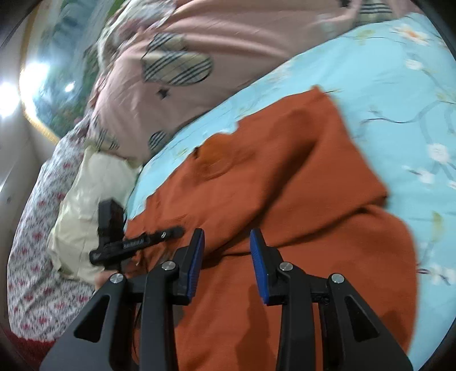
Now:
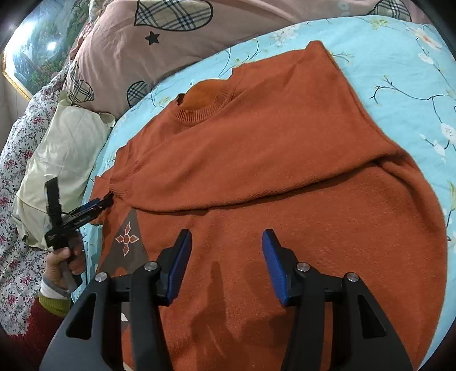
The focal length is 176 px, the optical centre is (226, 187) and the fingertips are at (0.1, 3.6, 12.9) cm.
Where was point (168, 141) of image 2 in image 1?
[189, 193]
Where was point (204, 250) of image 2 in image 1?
[221, 286]
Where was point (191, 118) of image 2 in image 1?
[206, 171]
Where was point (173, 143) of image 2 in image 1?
[194, 195]
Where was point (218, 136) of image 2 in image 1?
[229, 189]
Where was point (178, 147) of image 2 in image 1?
[198, 198]
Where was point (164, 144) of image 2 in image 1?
[186, 195]
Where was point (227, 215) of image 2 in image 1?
[237, 260]
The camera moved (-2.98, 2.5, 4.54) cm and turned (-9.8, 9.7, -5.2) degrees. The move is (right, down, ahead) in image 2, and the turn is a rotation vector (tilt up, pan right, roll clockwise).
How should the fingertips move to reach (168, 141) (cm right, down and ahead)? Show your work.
Match in image 1: (189, 193)
Lens distortion: too large to triangulate
Depth ≈ 30.3 cm
Right of the camera ≈ -10.6 cm
Down from the camera ≈ -8.5 cm
Offset = (right, down, depth) - fingertips = (-10.6, -8.5, 30.3) - (0.1, 3.6, 12.9) = (-10.7, -12.1, 17.4) cm
Between the fingers? no
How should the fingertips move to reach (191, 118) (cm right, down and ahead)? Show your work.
Match in image 1: (206, 171)
Lens distortion: too large to triangulate
Depth ≈ 28.9 cm
Right of the camera ≈ -6.2 cm
Down from the camera ≈ -12.3 cm
Offset = (right, down, depth) - fingertips = (-6.2, -12.3, 28.9) - (0.1, 3.6, 12.9) = (-6.3, -15.9, 16.0) cm
Between the fingers? no
